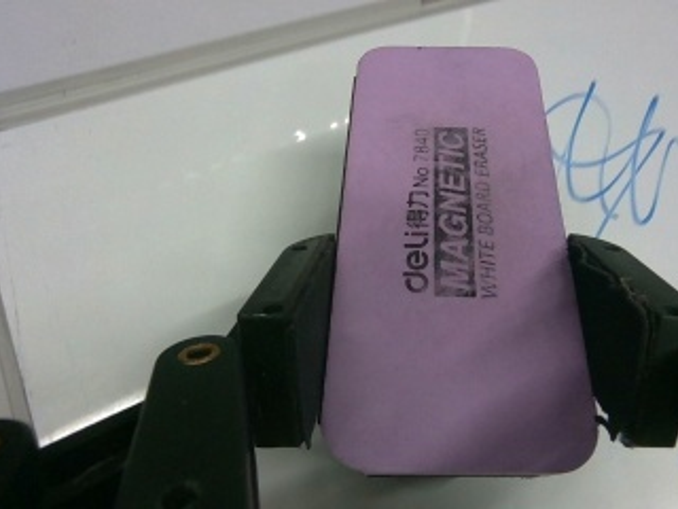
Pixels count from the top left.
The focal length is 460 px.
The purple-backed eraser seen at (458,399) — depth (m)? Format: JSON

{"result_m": 0.083}

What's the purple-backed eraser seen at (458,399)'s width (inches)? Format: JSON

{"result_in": 1.8}

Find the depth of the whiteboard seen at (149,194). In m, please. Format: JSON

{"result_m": 0.153}

